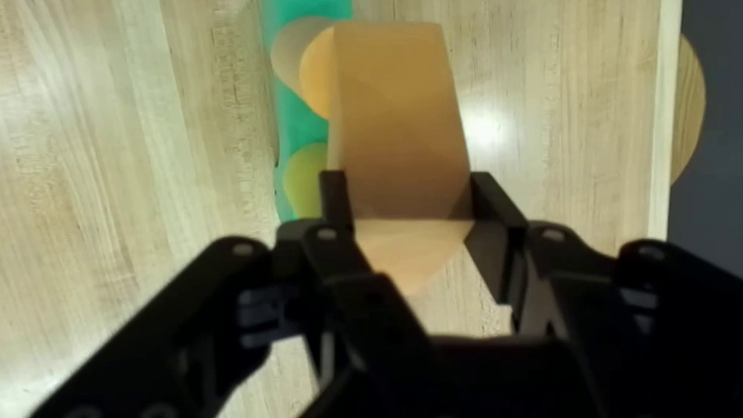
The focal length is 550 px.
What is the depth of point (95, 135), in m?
0.345
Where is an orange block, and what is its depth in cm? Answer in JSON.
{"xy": [401, 139], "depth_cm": 17.1}
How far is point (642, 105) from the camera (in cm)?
42.2
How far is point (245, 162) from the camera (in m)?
0.371
